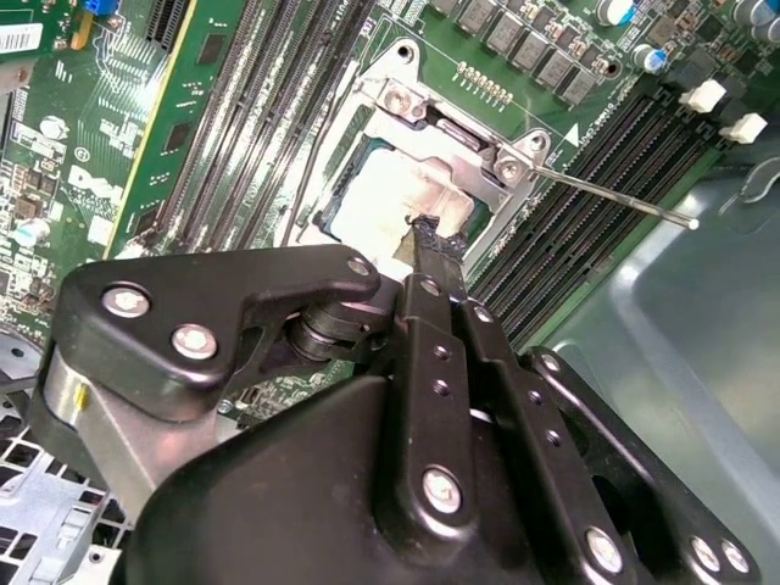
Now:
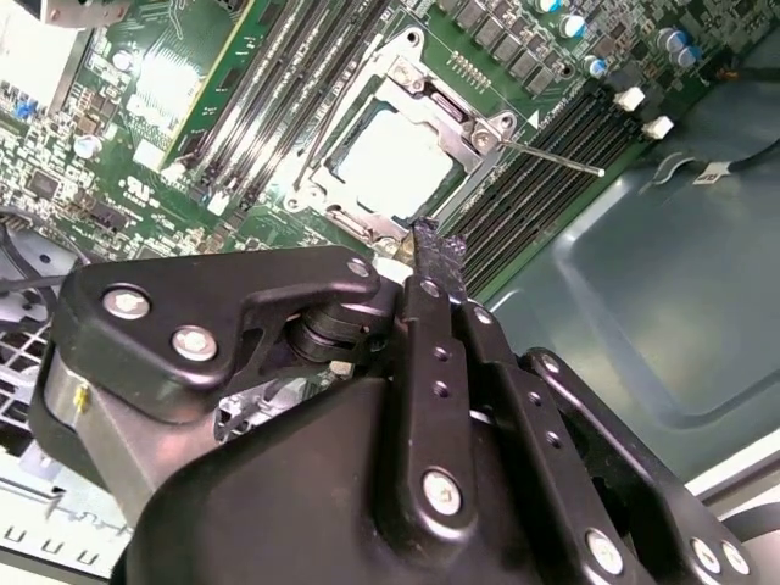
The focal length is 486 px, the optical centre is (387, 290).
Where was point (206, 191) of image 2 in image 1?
hidden
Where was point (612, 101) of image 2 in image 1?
[678, 102]
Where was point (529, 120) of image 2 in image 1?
[567, 136]
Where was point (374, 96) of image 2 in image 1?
[364, 133]
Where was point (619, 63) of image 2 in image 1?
[683, 50]
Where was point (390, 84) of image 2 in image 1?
[382, 116]
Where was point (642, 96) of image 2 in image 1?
[723, 92]
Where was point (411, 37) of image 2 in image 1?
[402, 52]
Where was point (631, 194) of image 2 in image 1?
[709, 214]
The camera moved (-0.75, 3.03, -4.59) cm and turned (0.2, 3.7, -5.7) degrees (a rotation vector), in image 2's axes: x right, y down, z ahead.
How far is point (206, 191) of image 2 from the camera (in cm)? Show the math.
In image 1: hidden, so can't triangulate
Depth by eye ≈ 22.3 cm
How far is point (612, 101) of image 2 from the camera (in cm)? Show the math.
In image 1: (678, 102)
Lens distortion: small
With the camera's turn undone = (678, 102) rotated by (-0.2, -3.7, 5.7) degrees = (653, 138)
Parallax in x = 653 - 612 = 41 px
Pixels from centre = 653 - 387 = 266 px
Depth = (focal length × move right - pixels from centre × move ahead) / parallax = (486 × (-0.75) - 266 × (-4.59)) / 41 = (-364.5 - (-1220.94)) / 41 = 856.44 / 41 = 20.9 cm
